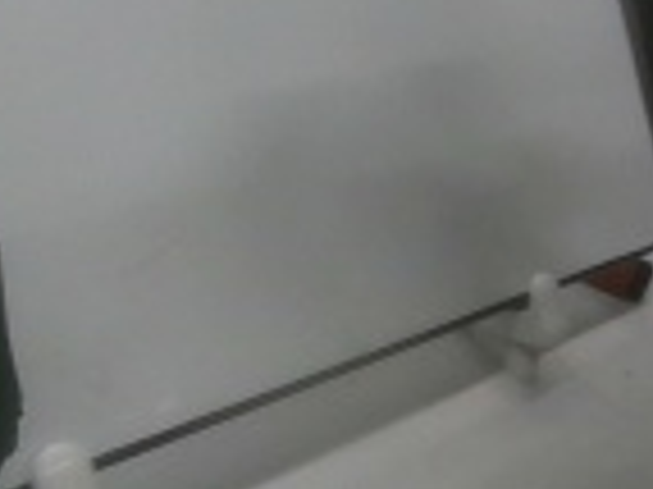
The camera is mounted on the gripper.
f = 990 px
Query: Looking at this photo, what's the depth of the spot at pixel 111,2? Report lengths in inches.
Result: 8.5
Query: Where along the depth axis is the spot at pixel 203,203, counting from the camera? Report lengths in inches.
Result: 9.1
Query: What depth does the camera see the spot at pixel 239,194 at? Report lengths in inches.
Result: 9.4
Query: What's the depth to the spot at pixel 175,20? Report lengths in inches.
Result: 9.0
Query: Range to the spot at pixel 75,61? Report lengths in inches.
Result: 8.3
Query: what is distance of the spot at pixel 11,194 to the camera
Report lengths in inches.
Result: 7.8
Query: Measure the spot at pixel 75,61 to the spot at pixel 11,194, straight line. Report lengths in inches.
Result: 1.3
